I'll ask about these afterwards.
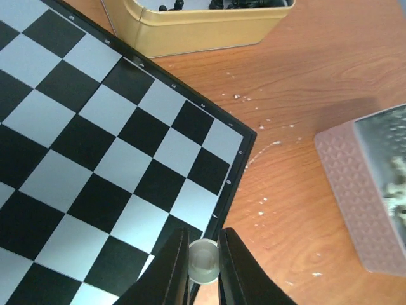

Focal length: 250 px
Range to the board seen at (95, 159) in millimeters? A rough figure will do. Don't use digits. one hundred seventy-seven millimetres
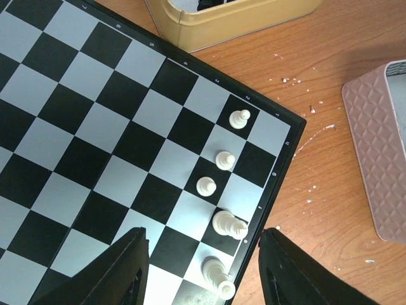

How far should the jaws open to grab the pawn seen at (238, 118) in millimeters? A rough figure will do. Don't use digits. sixteen millimetres
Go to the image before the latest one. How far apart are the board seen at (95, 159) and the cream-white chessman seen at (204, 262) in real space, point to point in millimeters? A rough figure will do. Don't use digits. one hundred thirty-six millimetres
